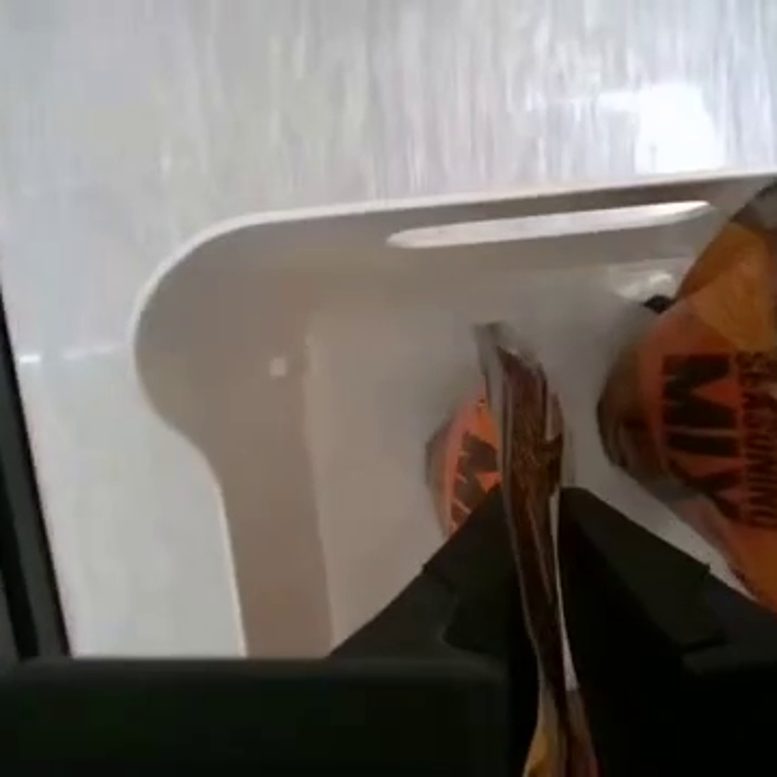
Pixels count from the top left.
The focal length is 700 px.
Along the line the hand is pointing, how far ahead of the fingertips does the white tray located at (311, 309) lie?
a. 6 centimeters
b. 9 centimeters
b
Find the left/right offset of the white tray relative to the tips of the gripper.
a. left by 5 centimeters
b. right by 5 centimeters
a
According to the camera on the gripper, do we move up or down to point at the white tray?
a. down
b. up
b
